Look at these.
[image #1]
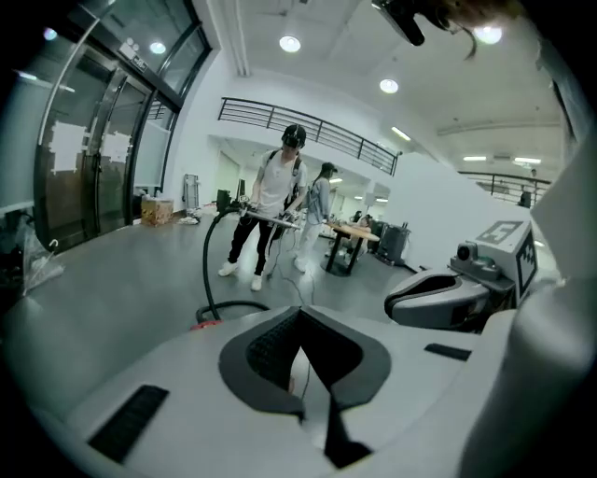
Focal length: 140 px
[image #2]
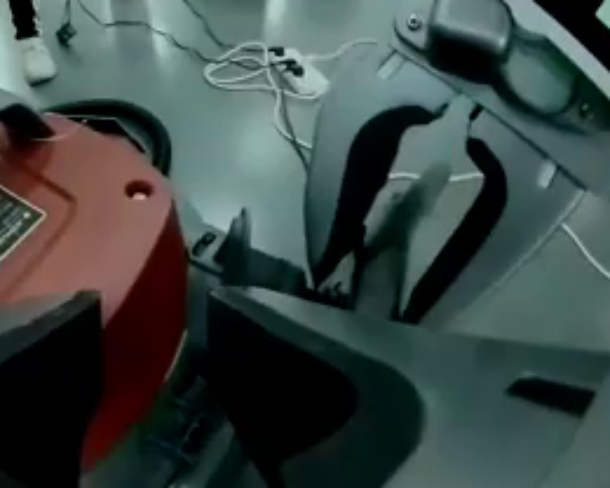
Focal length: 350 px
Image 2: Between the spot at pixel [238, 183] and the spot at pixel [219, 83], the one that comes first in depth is the spot at pixel [238, 183].
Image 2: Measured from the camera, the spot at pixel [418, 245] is 2.5 ft away.
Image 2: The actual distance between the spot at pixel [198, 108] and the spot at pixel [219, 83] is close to 0.5 ft.
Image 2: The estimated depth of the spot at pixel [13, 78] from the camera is 2.6 ft.
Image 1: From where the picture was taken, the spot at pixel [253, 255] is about 7.2 ft away.
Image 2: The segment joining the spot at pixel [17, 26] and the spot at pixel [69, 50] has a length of 0.8 ft.
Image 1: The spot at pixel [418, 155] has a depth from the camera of 10.7 ft.
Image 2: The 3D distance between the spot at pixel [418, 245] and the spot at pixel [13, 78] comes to 4.1 ft.
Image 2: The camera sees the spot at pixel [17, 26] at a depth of 2.3 ft.
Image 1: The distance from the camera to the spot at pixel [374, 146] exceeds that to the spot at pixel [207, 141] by 3.1 ft.
